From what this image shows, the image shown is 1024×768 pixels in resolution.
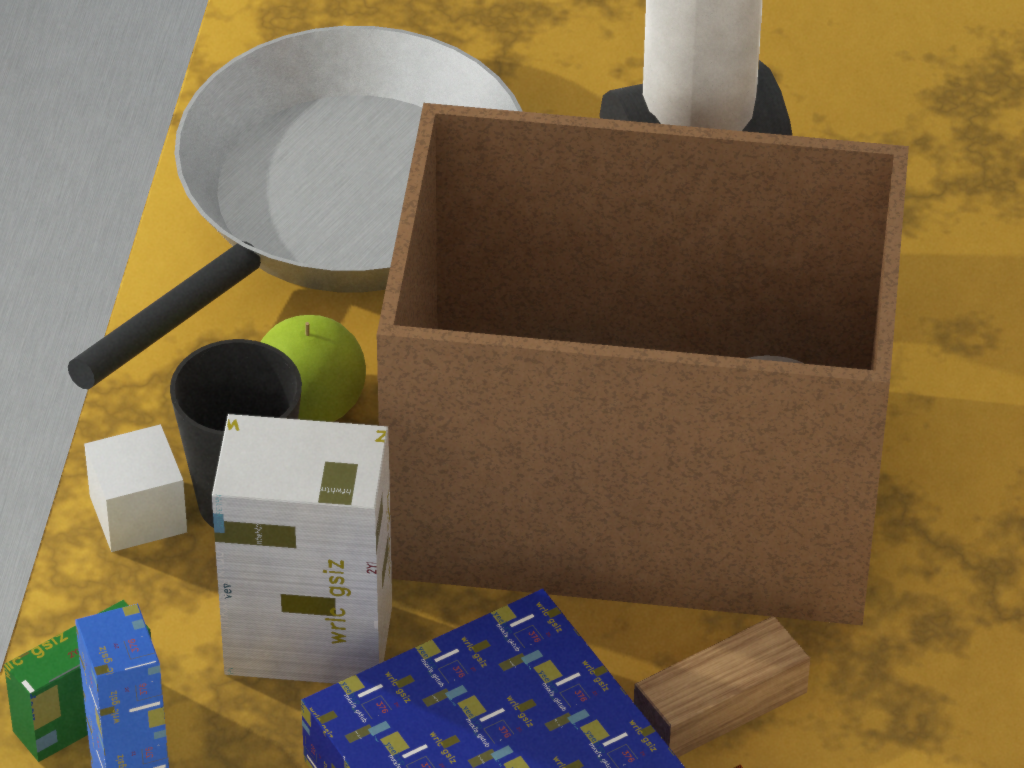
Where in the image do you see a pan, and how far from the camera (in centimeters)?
(303,166), 274.5 centimeters

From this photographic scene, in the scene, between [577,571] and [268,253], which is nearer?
[577,571]

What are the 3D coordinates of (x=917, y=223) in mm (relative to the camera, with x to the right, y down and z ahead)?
(275, -109, 2717)

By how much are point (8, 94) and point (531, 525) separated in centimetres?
169.2

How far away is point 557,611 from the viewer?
2404 millimetres

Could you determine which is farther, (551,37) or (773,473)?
(551,37)

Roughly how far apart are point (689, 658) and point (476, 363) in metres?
0.23

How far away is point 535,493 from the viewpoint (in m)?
2.42

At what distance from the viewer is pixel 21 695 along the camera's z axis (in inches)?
93.06

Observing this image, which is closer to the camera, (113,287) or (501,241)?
(501,241)

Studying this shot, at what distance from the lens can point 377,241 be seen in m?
2.69

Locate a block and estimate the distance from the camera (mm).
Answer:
(724, 686), 2396 mm

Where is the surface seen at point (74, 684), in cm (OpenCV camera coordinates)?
(-25.9, 17.8, 237.0)

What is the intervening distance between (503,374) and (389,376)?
0.225 ft

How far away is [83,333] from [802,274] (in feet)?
4.55

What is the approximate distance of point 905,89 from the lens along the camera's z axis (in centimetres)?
280.8

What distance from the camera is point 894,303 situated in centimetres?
235.8

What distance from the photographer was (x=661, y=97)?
8.249 feet

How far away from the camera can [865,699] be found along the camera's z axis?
243.5cm
